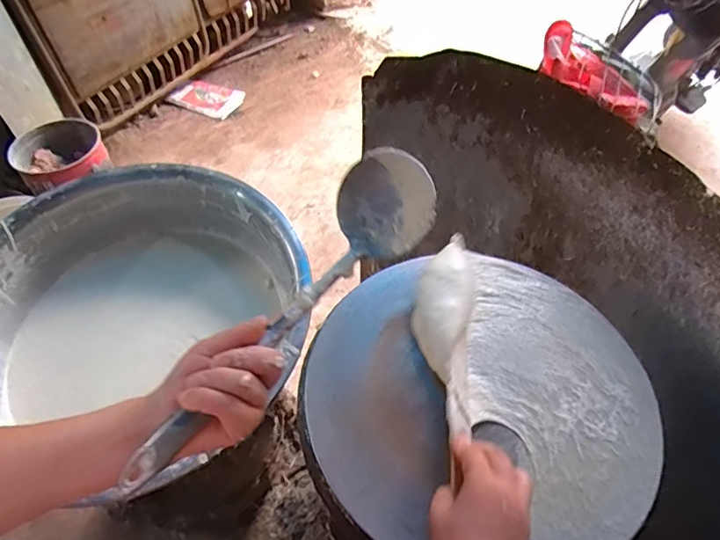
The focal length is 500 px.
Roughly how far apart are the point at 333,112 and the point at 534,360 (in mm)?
1968

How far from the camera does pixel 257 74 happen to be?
2.527 m

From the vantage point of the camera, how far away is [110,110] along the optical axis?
2281 mm

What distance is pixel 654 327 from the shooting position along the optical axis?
2.458ft

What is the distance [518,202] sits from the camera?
887mm

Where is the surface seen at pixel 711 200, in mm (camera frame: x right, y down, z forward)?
(399, -78, 569)

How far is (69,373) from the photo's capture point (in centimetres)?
86.9

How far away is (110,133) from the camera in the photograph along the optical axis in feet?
7.716

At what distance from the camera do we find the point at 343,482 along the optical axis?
493 mm

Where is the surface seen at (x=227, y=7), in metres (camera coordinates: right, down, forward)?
(-0.622, -1.228, 2.315)

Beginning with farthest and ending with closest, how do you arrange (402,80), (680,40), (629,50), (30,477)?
(629,50) → (680,40) → (402,80) → (30,477)

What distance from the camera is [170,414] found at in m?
0.353

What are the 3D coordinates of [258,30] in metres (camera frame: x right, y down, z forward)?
(-0.541, -1.270, 2.624)

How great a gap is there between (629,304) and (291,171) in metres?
1.582

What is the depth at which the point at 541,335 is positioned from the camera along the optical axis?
58.7 cm

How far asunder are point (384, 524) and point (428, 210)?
29.9cm

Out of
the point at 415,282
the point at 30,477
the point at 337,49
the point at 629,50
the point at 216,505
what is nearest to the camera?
the point at 30,477

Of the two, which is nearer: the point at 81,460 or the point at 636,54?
the point at 81,460

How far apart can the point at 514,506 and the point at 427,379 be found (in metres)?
0.171

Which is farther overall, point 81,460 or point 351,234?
point 351,234

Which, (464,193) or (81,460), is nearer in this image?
(81,460)

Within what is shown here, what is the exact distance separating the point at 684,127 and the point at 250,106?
1922mm

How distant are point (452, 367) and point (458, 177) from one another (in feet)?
1.618
